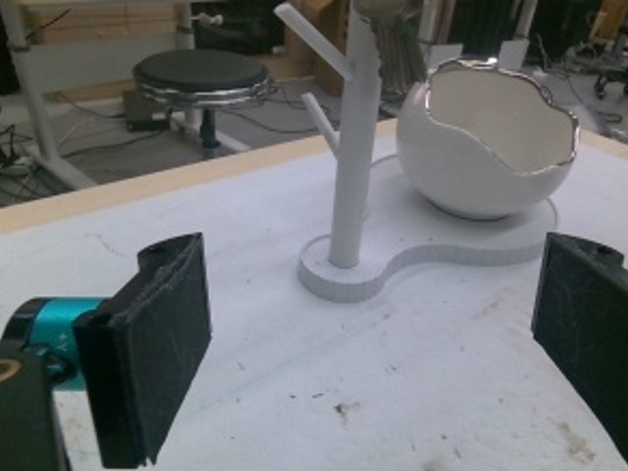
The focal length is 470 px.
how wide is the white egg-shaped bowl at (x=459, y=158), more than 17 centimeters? no
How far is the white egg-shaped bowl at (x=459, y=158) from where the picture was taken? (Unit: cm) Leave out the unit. 31.8
